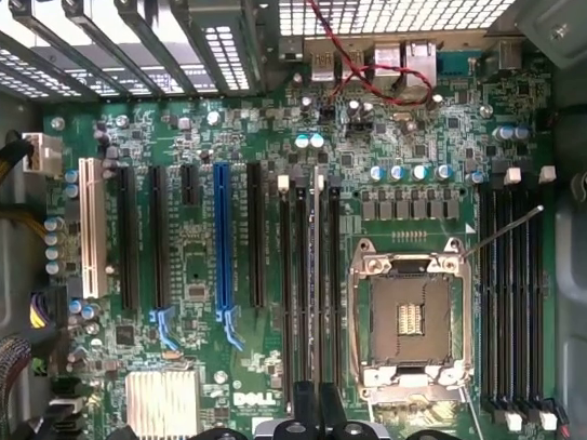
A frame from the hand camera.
depth of the slot rails located at (299, 293)
It's about 10.5 in away.

